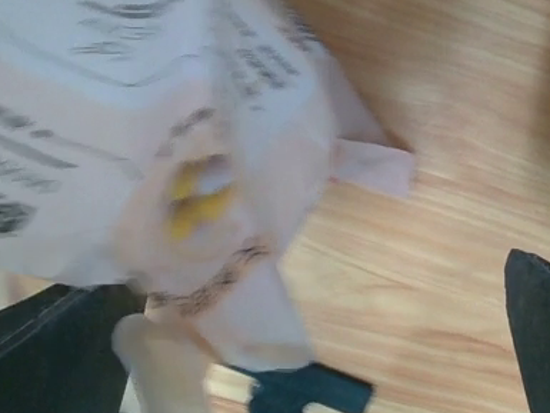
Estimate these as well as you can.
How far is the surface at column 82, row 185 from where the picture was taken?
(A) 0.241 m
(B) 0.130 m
B
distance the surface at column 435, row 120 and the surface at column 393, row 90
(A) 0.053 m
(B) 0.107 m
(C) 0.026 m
C
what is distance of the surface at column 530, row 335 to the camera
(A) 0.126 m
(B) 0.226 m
A
